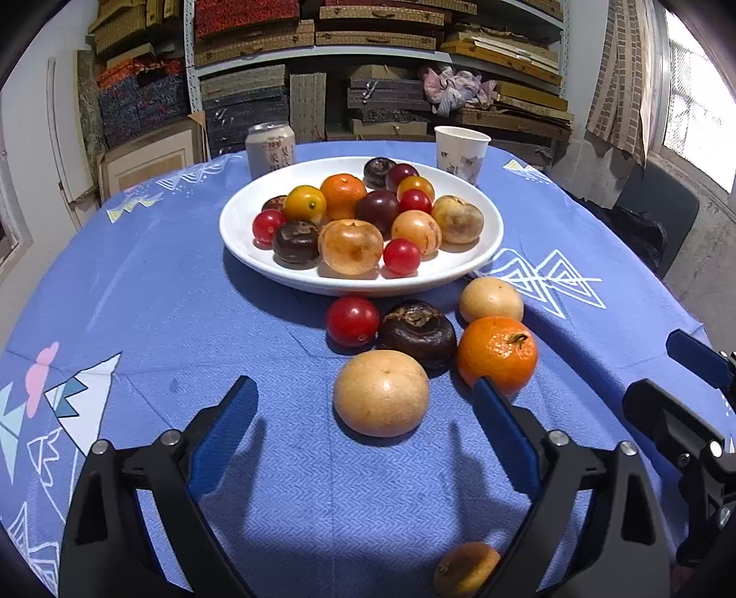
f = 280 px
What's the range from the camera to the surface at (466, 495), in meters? 0.104 m
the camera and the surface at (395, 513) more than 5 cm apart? yep
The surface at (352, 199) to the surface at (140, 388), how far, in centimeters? 22.2 cm
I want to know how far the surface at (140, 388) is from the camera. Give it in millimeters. 136 mm
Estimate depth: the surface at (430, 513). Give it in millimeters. 100 mm
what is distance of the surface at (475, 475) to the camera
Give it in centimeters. 11.1 cm
